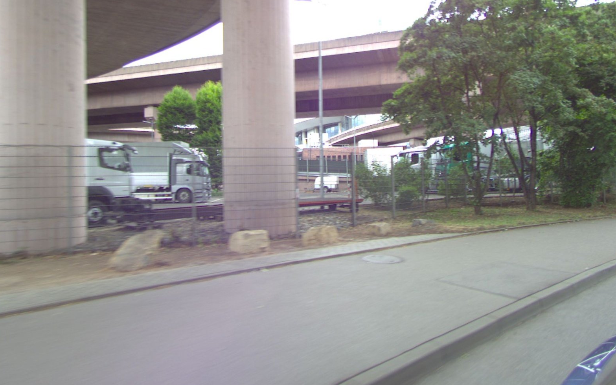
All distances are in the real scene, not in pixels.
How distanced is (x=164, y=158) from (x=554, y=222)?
2329 cm

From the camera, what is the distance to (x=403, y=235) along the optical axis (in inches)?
360

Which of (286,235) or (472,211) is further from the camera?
(472,211)

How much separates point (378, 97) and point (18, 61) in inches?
2028

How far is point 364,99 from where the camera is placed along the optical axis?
184 feet

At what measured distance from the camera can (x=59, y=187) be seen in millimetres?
8007

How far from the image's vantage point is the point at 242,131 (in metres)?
9.74

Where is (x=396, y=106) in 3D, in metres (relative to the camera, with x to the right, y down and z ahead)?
(3.13, -2.98, 14.08)

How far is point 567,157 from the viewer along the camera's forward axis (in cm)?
1822

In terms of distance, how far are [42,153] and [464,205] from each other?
15239 millimetres

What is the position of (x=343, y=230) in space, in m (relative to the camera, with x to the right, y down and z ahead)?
(0.93, 0.97, 10.66)

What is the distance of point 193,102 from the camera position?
39.3m

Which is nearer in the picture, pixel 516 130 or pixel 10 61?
pixel 10 61

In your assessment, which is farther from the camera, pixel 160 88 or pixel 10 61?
pixel 160 88

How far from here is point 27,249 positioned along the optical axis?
7351 millimetres

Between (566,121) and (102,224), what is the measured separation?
16944 mm

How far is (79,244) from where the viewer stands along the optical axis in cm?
809

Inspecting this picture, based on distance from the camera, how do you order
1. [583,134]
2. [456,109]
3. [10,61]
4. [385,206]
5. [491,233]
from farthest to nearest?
[583,134], [385,206], [456,109], [491,233], [10,61]

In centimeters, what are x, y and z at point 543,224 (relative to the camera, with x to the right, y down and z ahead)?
(650, 83, 1150)

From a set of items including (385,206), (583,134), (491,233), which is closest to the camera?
(491,233)

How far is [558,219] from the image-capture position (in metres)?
12.4

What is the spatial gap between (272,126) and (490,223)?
6.34 metres

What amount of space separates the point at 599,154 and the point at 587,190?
1692 mm
